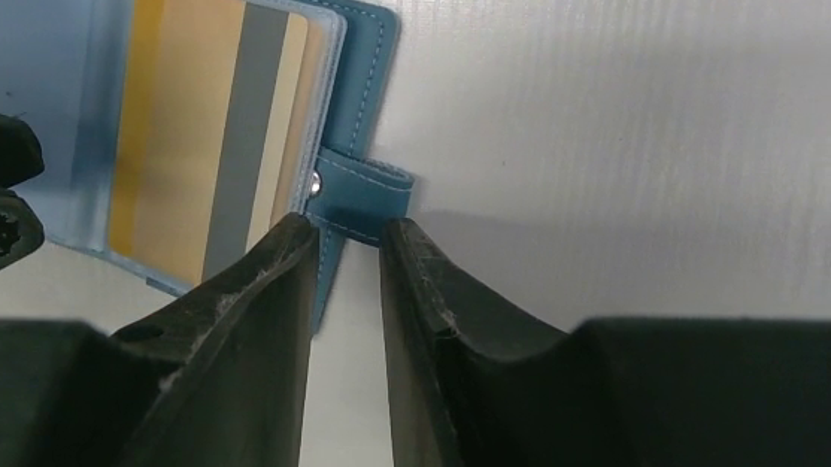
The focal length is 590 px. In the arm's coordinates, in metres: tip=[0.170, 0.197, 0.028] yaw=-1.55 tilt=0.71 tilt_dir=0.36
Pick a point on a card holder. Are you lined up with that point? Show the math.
Card holder: at (30, 3)
Where the gripper would land if lowered vertically: (363, 212)
Error right in the image: about -0.110 m
Error up in the image: about 0.057 m
Image right, in the arm's axes = (cos(yaw), sin(yaw)) = (cos(-1.55), sin(-1.55)) = (0.021, -1.000)
Image up, in the arm's axes = (-sin(yaw), cos(yaw)) = (1.000, 0.021)
Move = error right * image right + error up * image up = -0.110 * (0.021, -1.000) + 0.057 * (1.000, 0.021) = (0.055, 0.111) m
Goal = tip + move = (0.170, 0.197) + (0.055, 0.111) = (0.225, 0.308) m
Length of the move = sqrt(0.055^2 + 0.111^2) = 0.124 m
Lined up (within 0.02 m)? 0.124 >= 0.02, so no
